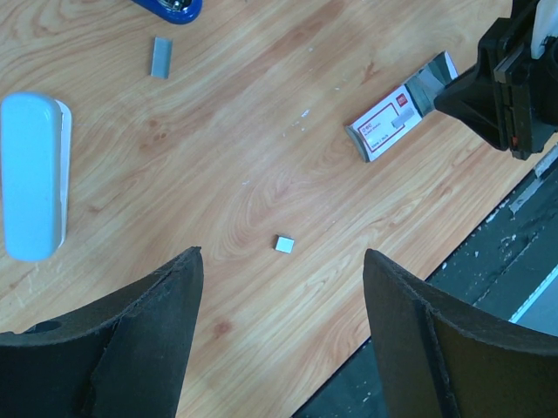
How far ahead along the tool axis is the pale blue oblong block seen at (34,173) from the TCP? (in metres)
0.077 metres
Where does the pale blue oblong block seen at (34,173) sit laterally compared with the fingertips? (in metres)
0.149 metres left
